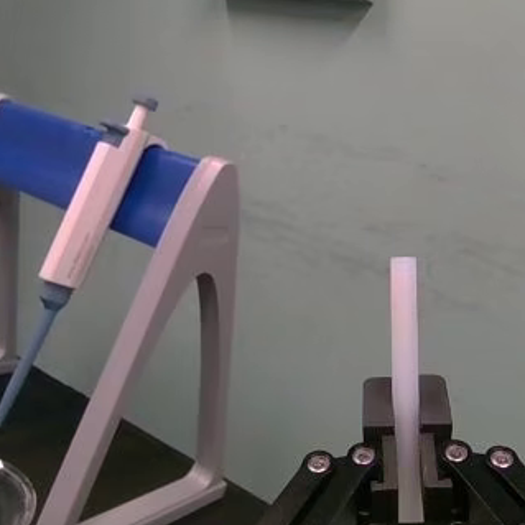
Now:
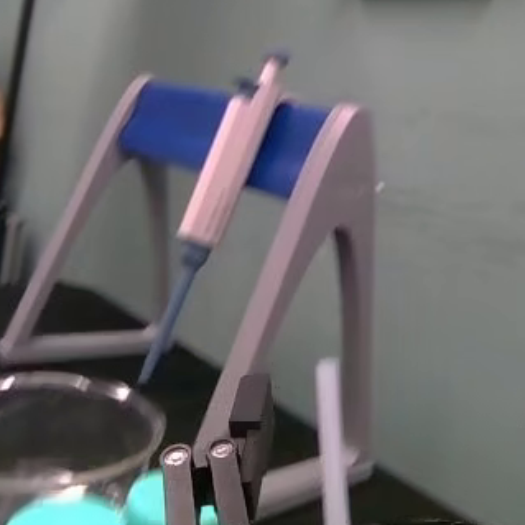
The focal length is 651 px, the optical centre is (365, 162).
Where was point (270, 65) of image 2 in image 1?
[138, 111]
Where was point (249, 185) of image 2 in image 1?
[113, 226]
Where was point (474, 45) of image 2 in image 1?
[335, 71]
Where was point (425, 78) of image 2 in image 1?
[286, 97]
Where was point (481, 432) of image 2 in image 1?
[325, 434]
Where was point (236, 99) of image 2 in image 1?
[103, 143]
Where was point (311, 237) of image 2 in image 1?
[176, 285]
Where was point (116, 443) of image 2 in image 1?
out of view
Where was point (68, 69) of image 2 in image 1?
out of view
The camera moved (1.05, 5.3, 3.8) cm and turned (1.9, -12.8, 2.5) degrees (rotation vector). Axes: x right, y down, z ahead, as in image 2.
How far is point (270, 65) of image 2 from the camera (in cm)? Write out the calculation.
In image 1: (138, 111)
Lens distortion: small
Without the rotation = (138, 111) rotated by (-1.9, 12.8, -2.5) degrees = (291, 141)
Shift in y = 141 − 65 = 76 px
Pixels from centre = 141 − 162 = -21 px
Depth = (focal length × move down − pixels from centre × move ahead) / shift = (651 × 5.3 − (-21) × 3.8) / 76 = (3450.3 − (-79.8)) / 76 = 3530.1 / 76 = 46.4 cm
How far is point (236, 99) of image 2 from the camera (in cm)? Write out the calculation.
In image 1: (103, 143)
Lens distortion: small
Without the rotation = (103, 143) rotated by (-1.9, 12.8, -2.5) degrees = (260, 173)
Shift in y = 173 − 99 = 74 px
Pixels from centre = 173 − 162 = 11 px
Depth = (focal length × move down − pixels from centre × move ahead) / shift = (651 × 5.3 − 11 × 3.8) / 74 = (3450.3 − 41.8) / 74 = 3408.5 / 74 = 46.1 cm
